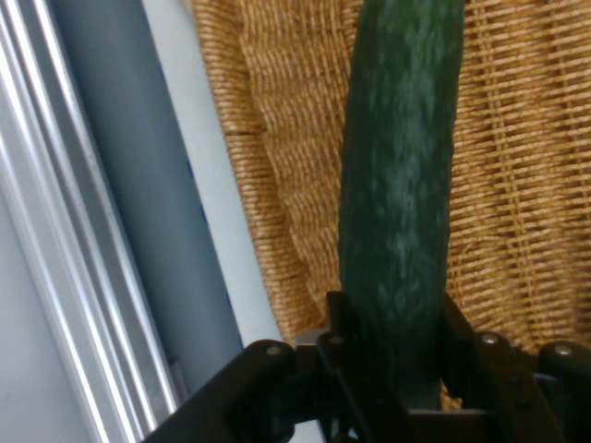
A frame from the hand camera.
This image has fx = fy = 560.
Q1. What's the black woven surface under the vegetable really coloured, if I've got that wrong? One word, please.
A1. Tan

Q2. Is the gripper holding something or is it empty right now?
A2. Holding something

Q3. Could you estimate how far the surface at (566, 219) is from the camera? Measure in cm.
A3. 25.8 centimetres

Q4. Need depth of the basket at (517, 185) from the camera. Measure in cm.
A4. 25.9 centimetres

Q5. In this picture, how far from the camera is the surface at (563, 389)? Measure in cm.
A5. 13.3 centimetres

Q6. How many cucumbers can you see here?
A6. There is one cucumber.

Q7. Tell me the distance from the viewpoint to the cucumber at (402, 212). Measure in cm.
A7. 14.8 centimetres

